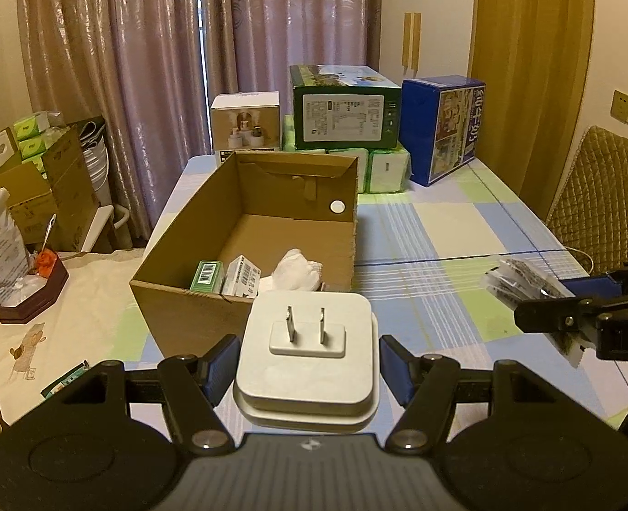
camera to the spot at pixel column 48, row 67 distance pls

around 117.1 centimeters

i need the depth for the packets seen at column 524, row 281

around 17.3 centimeters

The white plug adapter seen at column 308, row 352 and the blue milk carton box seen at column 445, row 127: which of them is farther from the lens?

the blue milk carton box

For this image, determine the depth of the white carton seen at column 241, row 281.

around 43.5 centimeters

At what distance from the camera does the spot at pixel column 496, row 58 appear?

around 72.8 centimeters

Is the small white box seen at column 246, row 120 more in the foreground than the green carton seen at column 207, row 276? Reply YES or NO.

NO

